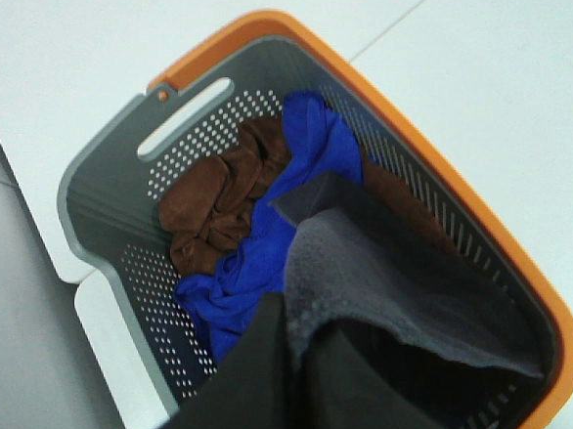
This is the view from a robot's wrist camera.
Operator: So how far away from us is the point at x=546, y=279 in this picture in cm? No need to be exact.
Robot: 29 cm
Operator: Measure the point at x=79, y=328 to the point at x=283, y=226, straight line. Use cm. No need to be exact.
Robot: 33 cm
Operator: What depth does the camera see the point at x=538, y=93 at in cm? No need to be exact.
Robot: 51 cm
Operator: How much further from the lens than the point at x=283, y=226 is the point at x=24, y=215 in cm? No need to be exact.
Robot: 17 cm
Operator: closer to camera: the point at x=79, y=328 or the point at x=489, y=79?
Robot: the point at x=489, y=79
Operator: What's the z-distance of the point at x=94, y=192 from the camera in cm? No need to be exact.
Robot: 45 cm
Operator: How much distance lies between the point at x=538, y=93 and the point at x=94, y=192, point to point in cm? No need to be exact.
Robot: 46 cm
